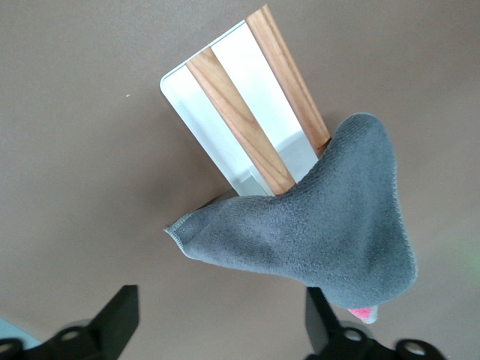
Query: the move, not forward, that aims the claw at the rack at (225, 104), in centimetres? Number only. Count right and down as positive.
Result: (0.2, -10.4)
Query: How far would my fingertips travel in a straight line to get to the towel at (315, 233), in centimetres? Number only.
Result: 6.4
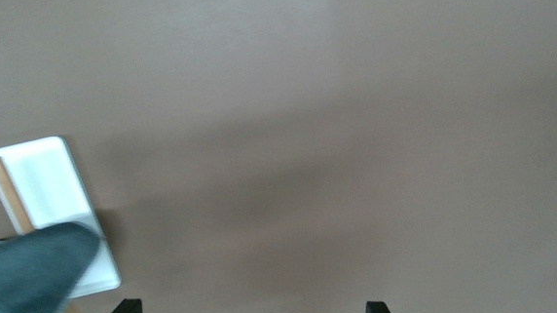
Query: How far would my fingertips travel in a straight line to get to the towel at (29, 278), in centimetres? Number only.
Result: 38.1
